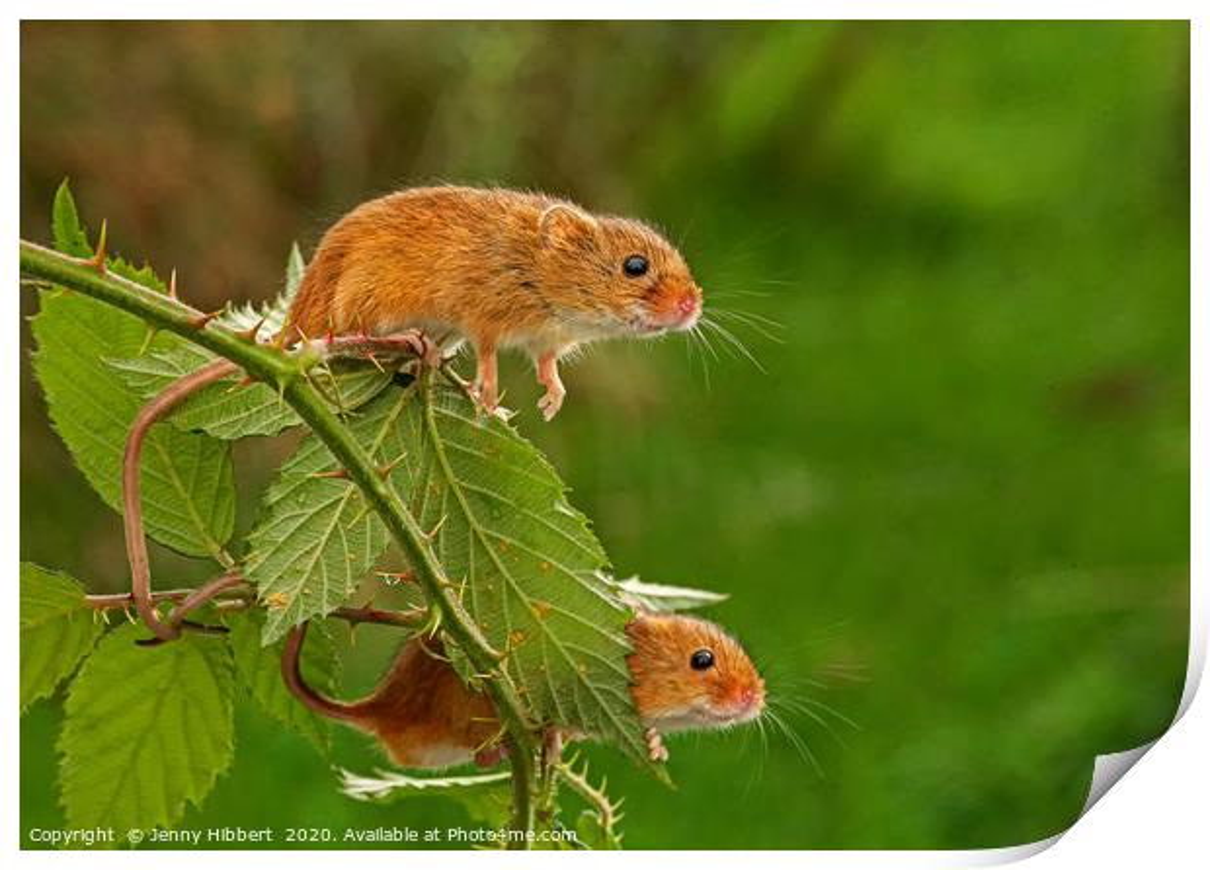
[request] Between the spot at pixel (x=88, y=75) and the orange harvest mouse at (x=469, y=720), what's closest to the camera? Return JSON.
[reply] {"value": "orange harvest mouse at (x=469, y=720)"}
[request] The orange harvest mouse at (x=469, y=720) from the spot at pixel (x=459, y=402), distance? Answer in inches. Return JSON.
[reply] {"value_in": 1.9}
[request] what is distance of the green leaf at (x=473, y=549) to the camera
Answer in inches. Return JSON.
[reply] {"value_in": 14.5}
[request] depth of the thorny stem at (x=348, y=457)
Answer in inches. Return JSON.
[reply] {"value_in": 13.6}
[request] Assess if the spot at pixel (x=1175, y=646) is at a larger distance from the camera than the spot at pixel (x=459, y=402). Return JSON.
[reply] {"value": true}
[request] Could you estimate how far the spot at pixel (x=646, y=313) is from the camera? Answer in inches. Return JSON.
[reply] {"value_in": 16.7}
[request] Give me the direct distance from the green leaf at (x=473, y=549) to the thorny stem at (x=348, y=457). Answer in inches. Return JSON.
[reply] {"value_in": 1.2}
